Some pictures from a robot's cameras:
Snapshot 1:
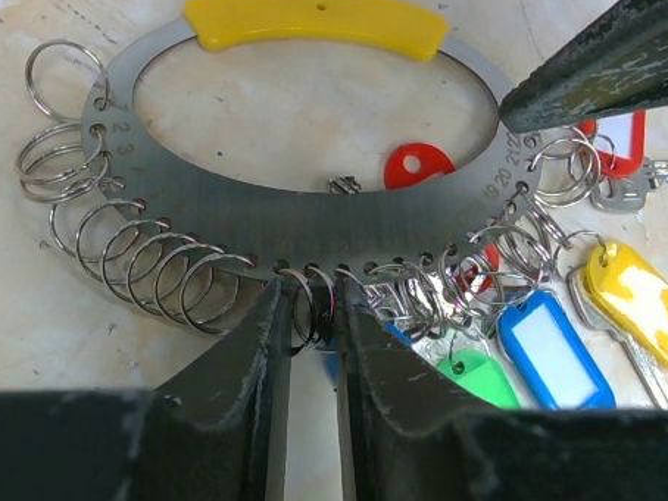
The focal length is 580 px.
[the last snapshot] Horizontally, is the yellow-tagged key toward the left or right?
right

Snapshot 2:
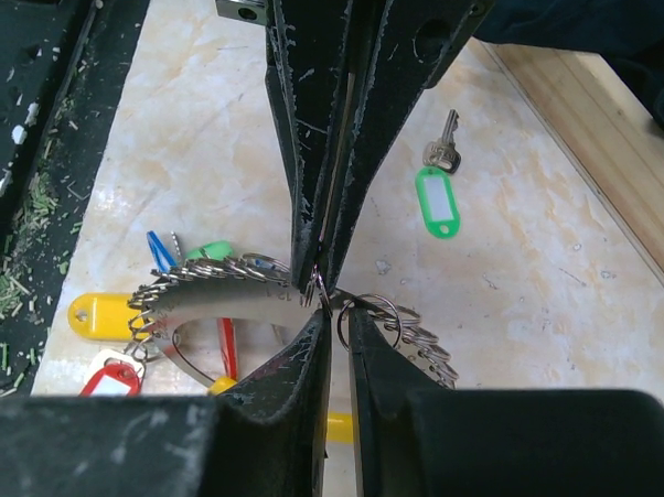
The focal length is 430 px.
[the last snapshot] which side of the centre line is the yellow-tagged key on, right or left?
left

